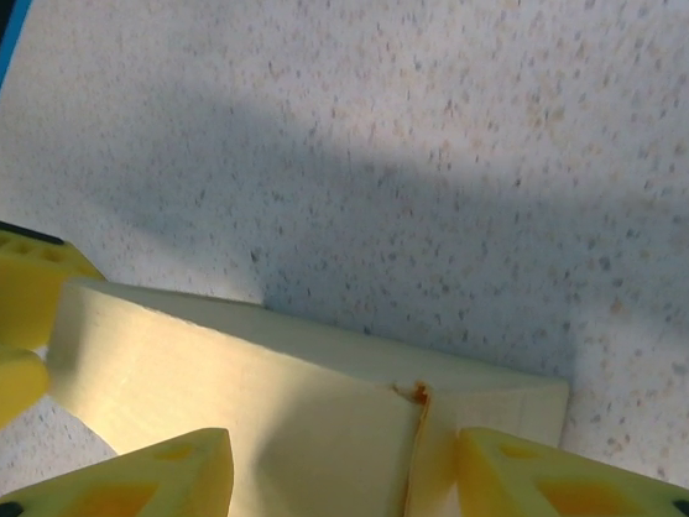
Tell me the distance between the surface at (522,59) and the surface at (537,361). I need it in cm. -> 12.1cm
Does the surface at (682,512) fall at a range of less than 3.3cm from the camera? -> nope
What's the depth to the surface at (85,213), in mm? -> 374mm
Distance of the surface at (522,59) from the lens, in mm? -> 200mm
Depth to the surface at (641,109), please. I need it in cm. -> 17.2cm
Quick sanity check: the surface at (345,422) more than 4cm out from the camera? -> yep
